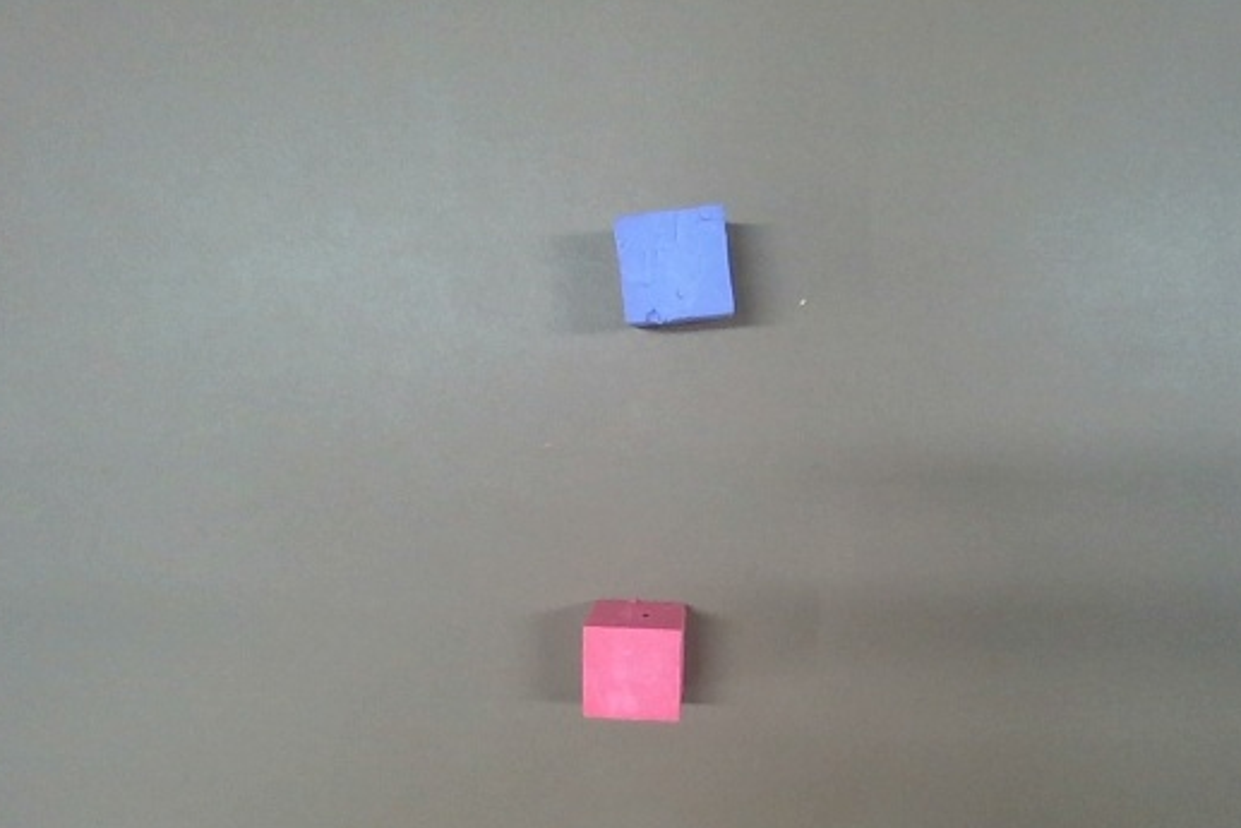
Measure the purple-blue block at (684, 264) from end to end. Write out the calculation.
Physical size ≈ 6.1 cm
Opposite edges: (619, 273), (728, 259)
Size in the image = √((728 - 619)² + (273 - 259)²) = 110 px
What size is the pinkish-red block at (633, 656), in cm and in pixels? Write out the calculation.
Physical size ≈ 7.7 cm
Opposite edges: (630, 719), (636, 600)
Size in the image = √((636 - 630)² + (719 - 600)²) = 119 px
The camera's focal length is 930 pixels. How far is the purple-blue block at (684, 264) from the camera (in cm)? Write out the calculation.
Distance from the camera = focal length × physical size / size in the image = 930 × 6.1 / 110 = 51.6 cm
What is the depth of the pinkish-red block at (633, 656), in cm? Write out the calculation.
Distance from the camera = focal length × physical size / size in the image = 930 × 7.7 / 119 = 60.2 cm
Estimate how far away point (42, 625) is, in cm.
62.5
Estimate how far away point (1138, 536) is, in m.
0.603
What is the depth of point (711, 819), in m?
0.648
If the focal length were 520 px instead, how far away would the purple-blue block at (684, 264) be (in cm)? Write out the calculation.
Distance from the camera = focal length × physical size / size in the image = 520 × 6.1 / 110 = 28.8 cm
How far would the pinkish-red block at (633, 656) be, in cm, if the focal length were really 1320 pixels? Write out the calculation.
Distance from the camera = focal length × physical size / size in the image = 1320 × 7.7 / 119 = 85.4 cm
